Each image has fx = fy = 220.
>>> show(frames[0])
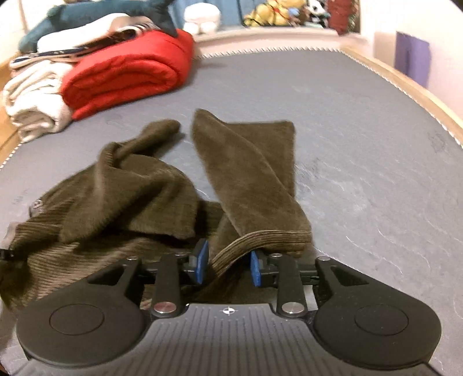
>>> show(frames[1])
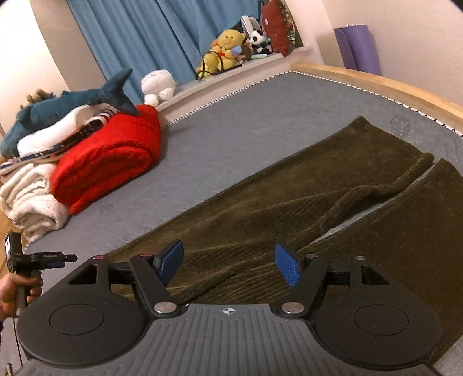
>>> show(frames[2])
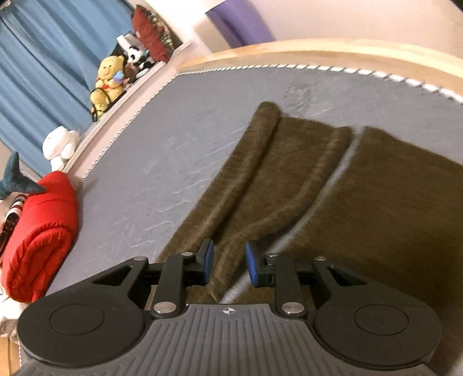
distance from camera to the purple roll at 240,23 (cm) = 76.4
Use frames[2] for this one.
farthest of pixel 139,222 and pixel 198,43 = pixel 198,43
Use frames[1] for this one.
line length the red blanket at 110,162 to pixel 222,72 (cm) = 92.7
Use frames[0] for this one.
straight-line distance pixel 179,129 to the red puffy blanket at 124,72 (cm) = 47.4
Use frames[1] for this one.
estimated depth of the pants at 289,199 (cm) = 40.4
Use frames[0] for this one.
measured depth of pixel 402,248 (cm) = 20.7
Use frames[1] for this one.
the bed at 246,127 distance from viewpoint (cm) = 76.4
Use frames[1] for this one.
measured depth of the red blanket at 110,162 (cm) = 80.0
